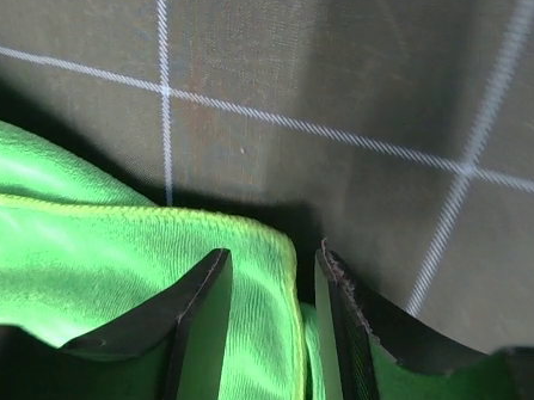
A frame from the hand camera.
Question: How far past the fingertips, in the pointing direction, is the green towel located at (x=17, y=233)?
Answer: 41 mm

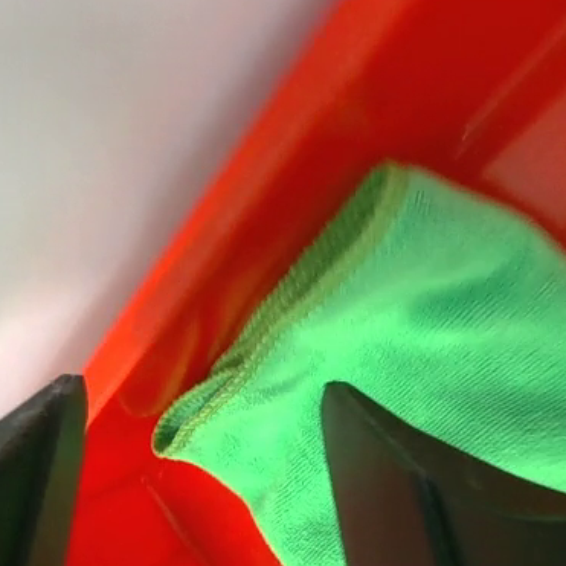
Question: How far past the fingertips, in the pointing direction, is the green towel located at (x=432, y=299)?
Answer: 32 mm

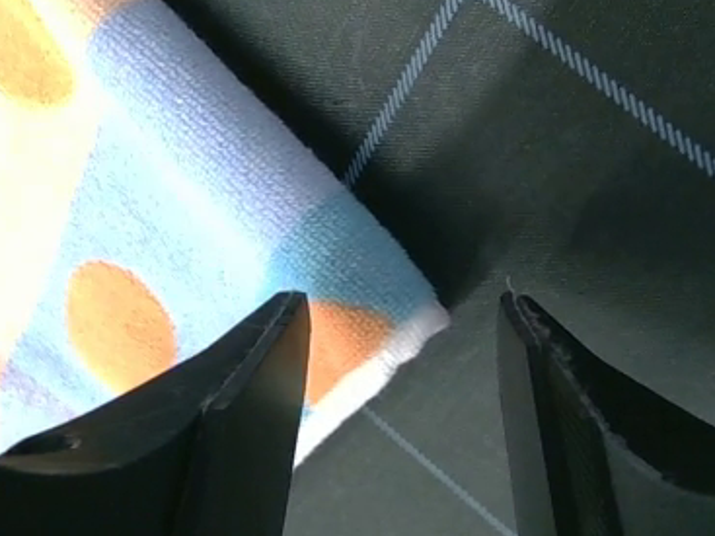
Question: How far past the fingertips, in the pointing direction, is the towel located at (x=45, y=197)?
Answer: 58 mm

